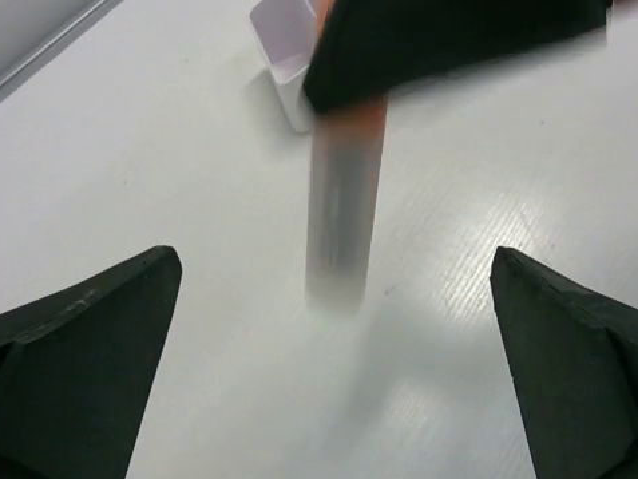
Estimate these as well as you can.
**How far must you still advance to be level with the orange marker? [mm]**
35 mm

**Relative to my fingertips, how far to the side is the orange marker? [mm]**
Right by 4 mm

